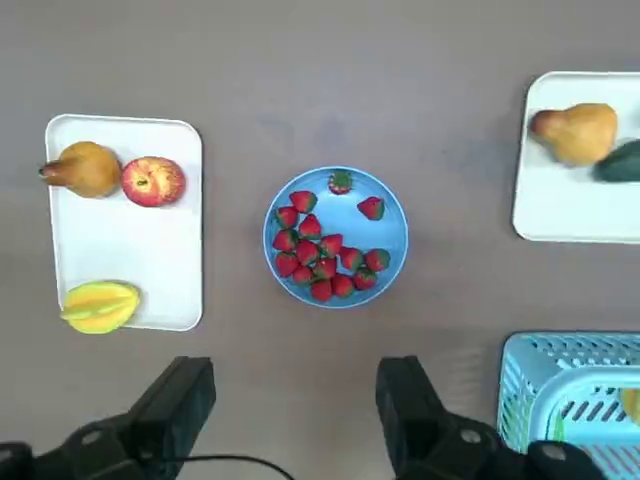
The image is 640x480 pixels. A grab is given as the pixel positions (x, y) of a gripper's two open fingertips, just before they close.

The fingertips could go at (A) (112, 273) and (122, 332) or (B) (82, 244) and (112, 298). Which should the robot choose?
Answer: A

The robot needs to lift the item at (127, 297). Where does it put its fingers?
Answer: [[101, 274], [110, 333]]

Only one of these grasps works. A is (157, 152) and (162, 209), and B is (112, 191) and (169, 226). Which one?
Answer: A

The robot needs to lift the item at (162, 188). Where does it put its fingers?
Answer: [[150, 149], [161, 212]]

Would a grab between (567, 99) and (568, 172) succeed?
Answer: Yes

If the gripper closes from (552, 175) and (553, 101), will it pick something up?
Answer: No

